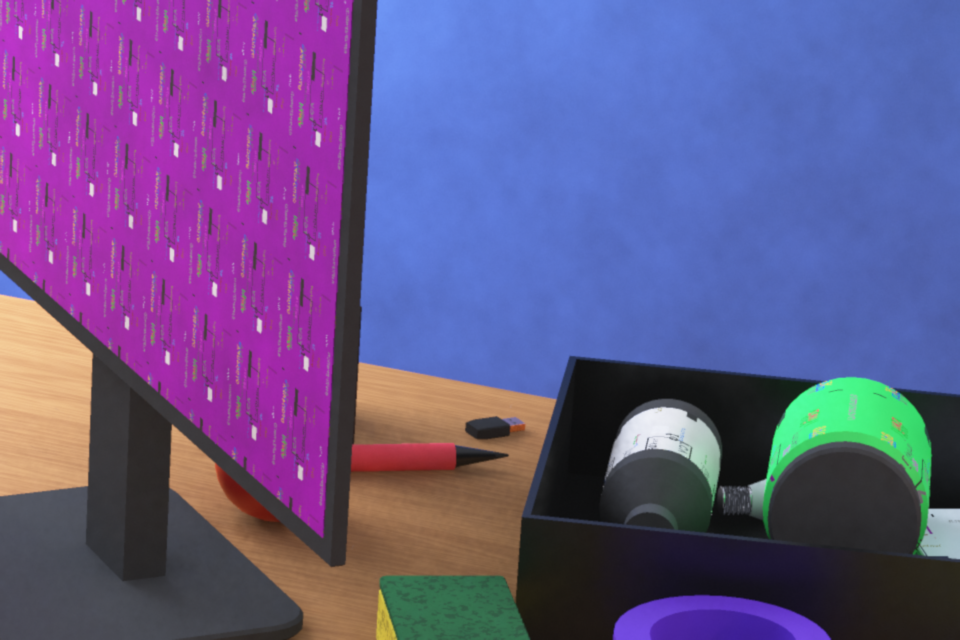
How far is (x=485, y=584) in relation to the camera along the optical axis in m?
2.253

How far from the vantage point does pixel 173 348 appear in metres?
2.170

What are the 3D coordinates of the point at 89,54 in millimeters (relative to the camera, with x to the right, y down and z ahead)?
(-206, -140, 2237)

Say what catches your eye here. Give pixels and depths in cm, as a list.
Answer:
- plug (493, 427): 255.9 cm
- bottle (663, 468): 236.1 cm

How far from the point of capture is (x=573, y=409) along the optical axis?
249.4 centimetres

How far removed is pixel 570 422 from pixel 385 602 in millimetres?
290

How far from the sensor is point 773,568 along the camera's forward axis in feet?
7.337

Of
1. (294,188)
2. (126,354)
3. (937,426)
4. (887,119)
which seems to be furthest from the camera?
(887,119)

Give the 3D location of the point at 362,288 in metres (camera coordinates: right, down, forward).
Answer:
(-0.084, -0.023, 3.035)

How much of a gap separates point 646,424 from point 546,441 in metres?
0.090

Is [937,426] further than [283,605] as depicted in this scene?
Yes

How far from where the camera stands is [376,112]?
117.76 inches

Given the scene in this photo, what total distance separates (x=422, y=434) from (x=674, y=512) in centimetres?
25.9

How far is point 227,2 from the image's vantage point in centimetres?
206.4

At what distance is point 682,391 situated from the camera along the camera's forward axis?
248.2cm

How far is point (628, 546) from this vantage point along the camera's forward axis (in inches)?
88.27

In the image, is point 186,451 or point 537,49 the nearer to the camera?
point 186,451

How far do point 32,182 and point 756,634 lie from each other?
47.4 centimetres
